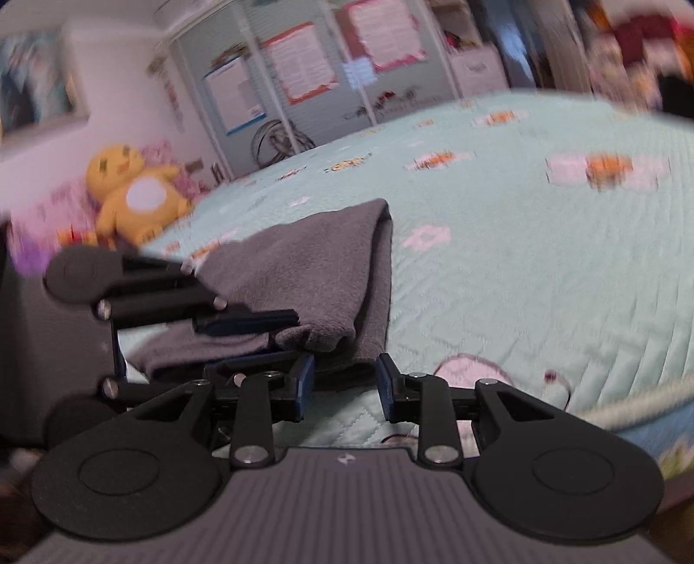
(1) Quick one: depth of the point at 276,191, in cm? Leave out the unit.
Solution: 88.7
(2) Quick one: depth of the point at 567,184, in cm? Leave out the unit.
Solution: 30.1
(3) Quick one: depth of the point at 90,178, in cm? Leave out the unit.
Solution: 113.9
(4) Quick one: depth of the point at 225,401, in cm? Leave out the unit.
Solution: 8.4
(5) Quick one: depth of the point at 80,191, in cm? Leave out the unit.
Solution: 116.1
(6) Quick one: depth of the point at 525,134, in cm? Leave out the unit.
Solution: 53.4
